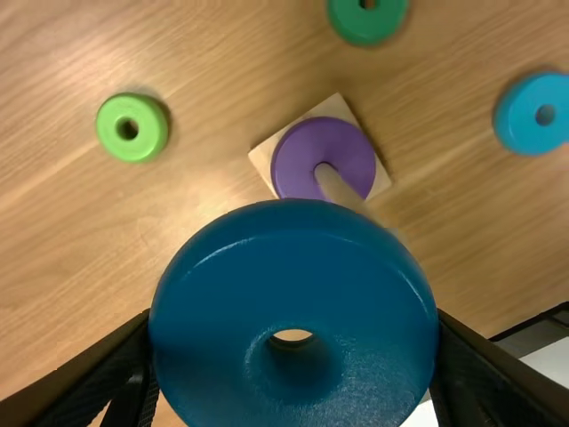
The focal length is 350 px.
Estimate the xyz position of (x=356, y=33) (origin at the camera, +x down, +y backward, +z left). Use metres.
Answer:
(-0.127, -0.247, -0.050)

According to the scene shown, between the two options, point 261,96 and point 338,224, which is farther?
point 261,96

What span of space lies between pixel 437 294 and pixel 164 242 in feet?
0.841

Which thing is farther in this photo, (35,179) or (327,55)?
(35,179)

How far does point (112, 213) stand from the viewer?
11.74 inches

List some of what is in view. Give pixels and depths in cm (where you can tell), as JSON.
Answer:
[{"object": "dark blue ring", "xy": [289, 231]}, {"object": "peg", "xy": [327, 179], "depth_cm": 21.4}, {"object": "light green ring", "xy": [132, 127]}]

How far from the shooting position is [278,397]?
0.077 meters

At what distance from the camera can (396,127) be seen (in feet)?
0.932

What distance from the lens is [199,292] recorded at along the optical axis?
69 mm

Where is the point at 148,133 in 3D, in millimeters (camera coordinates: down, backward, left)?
(-59, -262, 105)

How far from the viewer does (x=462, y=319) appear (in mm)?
335

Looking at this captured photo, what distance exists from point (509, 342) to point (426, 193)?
190 mm

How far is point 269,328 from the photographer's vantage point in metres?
0.071

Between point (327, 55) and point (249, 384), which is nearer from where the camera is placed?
point (249, 384)

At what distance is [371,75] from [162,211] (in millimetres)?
205

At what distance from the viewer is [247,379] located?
7.4 cm

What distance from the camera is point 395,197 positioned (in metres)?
0.300
